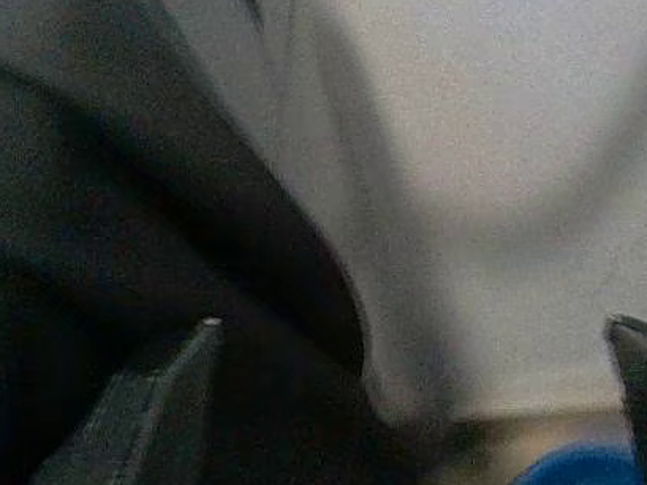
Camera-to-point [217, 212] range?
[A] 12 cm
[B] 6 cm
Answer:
A
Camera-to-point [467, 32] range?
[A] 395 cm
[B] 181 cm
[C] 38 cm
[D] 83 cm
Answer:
C
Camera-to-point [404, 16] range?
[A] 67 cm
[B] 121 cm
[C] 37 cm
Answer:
C
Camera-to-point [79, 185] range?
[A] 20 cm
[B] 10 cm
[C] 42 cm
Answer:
B
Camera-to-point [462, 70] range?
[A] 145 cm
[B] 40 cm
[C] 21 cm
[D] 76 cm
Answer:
B
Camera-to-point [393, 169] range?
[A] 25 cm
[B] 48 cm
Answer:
B
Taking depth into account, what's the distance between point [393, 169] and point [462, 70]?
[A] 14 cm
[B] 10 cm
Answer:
B
